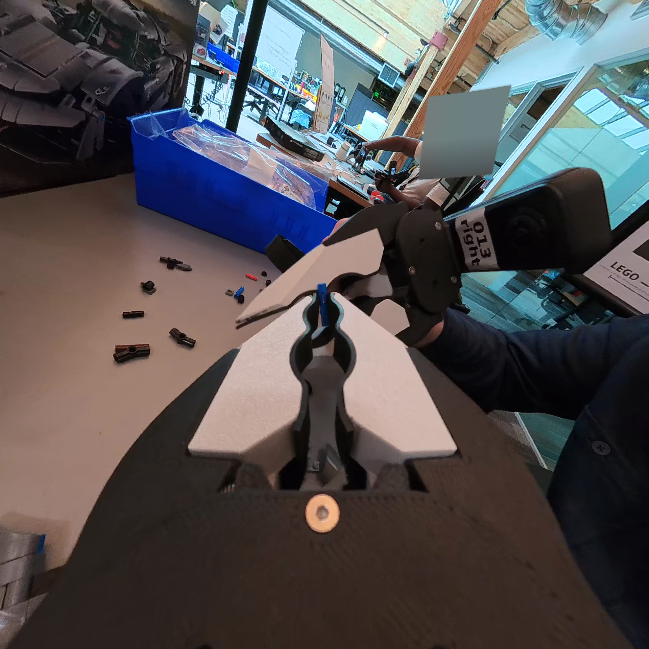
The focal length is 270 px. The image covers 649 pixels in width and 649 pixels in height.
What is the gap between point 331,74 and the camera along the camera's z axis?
5.676 feet

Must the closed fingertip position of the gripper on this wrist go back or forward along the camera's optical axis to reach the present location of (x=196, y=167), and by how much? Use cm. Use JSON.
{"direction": "forward", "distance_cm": 19.4}

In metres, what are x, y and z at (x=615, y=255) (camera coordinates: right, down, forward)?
(0.538, -0.128, 0.504)

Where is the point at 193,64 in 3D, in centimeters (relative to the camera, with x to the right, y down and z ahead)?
(-126.8, -252.1, 264.3)

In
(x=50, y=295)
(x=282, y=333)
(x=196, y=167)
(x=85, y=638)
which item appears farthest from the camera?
(x=196, y=167)

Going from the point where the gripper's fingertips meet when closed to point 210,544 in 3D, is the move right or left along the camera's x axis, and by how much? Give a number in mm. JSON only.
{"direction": "left", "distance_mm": 19}

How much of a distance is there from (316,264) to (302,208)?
0.882ft

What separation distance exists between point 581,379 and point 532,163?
4.696 m

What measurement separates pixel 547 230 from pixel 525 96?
17.344 ft

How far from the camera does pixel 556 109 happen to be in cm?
310.3

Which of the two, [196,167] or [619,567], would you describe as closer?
[619,567]

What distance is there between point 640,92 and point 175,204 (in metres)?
4.891

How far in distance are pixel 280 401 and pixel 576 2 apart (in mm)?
5216

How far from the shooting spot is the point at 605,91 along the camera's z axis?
3.071 m

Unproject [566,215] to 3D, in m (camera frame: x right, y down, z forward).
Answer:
(0.108, -0.049, 0.122)

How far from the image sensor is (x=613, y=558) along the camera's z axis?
0.822 feet

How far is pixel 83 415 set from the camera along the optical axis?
18.3 centimetres

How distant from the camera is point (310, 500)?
0.051 m

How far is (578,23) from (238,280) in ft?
15.809

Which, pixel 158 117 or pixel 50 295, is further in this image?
pixel 158 117

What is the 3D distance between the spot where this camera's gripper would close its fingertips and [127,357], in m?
0.176

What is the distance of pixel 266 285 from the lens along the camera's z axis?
0.386 metres

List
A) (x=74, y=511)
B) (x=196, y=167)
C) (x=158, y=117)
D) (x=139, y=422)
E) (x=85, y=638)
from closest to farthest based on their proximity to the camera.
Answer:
(x=85, y=638) → (x=74, y=511) → (x=139, y=422) → (x=196, y=167) → (x=158, y=117)

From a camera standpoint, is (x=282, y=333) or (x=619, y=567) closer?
(x=282, y=333)

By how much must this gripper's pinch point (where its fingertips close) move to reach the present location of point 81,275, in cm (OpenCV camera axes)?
(-23.1, -3.1, 10.7)

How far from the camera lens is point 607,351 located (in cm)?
32.4

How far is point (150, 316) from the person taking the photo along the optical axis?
0.856 feet
